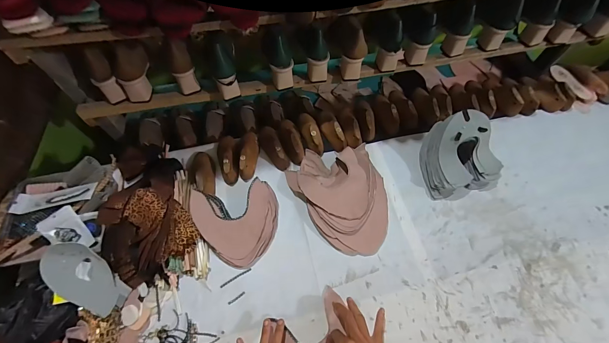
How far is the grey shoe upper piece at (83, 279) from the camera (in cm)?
55.1
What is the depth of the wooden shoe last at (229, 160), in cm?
73.0
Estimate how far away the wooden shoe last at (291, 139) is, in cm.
75.1
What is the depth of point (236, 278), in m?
0.605
